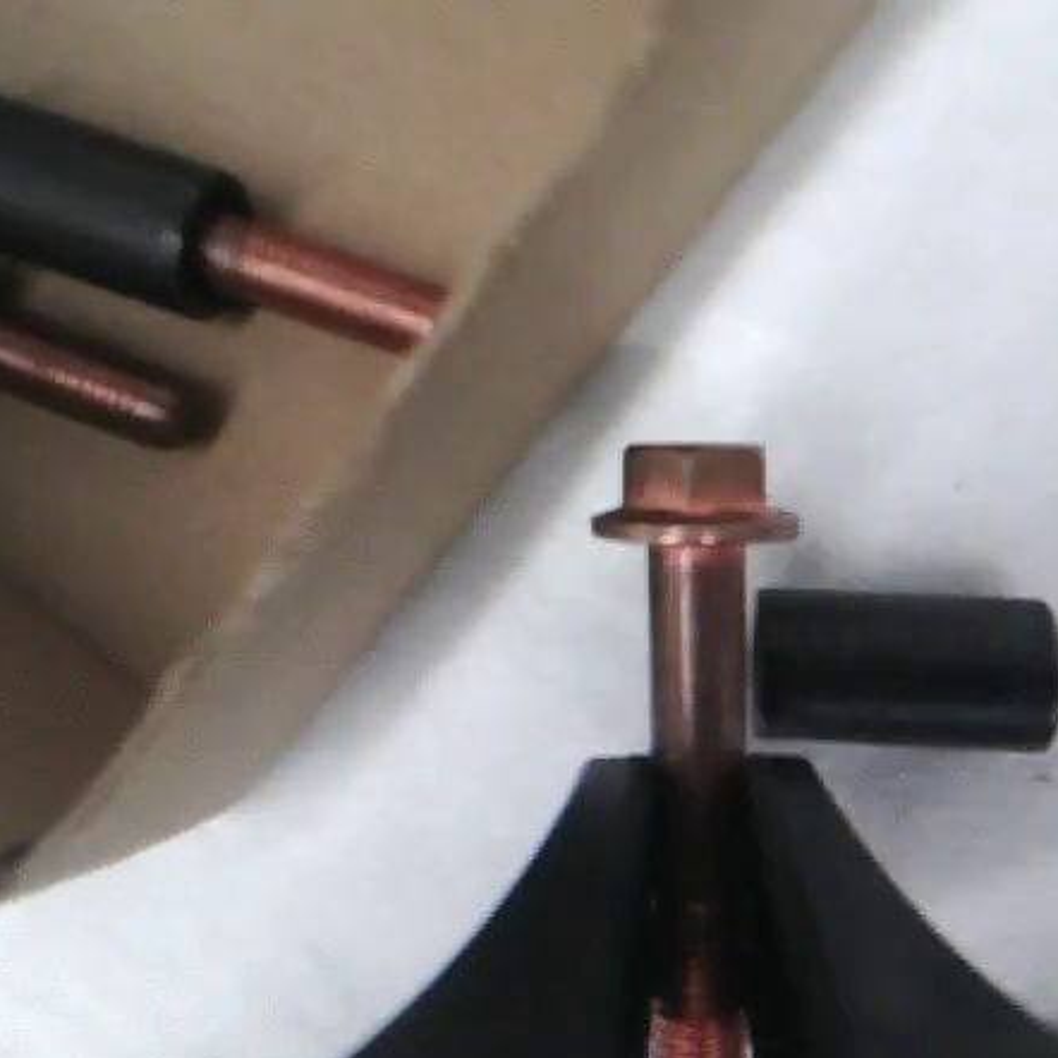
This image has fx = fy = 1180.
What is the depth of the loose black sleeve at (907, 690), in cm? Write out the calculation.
Physical size: about 1.7 cm
Endpoints: (905, 744), (911, 594)
Apparent size = sqrt((911 - 905)^2 + (744 - 594)^2) = 150 px
Depth = focal length * physical size / apparent size = 1180 * 1.7 / 150 = 13.4 cm
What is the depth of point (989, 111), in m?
0.15
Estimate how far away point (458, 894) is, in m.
0.15
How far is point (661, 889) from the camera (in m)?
0.11
